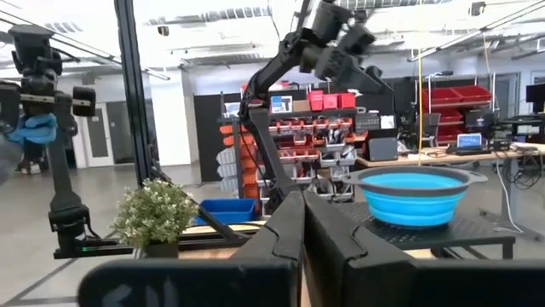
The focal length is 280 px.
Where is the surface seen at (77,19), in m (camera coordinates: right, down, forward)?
(-2.698, -1.862, 3.733)

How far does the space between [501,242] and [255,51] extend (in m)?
5.143

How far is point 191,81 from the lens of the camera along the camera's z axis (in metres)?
5.343

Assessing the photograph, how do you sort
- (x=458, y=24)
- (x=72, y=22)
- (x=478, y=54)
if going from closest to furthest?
(x=72, y=22) < (x=458, y=24) < (x=478, y=54)

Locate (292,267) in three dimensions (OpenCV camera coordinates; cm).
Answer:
(0.3, 1.5, 3.7)

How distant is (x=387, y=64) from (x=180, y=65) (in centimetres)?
387.1

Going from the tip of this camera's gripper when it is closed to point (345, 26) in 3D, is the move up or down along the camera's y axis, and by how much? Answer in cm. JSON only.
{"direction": "up", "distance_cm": 28.1}

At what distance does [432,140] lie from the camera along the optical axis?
3.579 meters

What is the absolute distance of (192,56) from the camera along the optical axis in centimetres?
509.2

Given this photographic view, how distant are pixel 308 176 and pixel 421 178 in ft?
6.046

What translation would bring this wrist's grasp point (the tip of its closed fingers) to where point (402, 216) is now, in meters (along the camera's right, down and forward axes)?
(0.205, 0.084, 0.348)

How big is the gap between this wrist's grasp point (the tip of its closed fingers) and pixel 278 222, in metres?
0.034

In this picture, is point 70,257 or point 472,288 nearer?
point 472,288

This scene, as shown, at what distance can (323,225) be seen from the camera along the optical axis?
0.075 metres

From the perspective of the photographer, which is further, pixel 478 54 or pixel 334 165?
pixel 478 54

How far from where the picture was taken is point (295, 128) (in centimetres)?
249.9

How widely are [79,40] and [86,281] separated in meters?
5.350

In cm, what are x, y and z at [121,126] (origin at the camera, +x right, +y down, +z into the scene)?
(-285.7, -53.0, 513.2)

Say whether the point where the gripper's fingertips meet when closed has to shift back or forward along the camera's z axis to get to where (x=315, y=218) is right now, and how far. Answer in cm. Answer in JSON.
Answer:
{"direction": "back", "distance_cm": 2.7}

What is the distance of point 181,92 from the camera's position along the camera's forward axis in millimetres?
5288

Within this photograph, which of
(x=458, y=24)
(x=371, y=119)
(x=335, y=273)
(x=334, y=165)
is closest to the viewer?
(x=335, y=273)

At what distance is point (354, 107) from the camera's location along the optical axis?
8.496ft

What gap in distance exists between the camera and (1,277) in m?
2.368

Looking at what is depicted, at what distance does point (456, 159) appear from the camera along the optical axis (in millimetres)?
2286

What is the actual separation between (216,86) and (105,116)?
2.125m

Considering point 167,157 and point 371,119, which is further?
point 167,157

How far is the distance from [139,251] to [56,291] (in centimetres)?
216.1
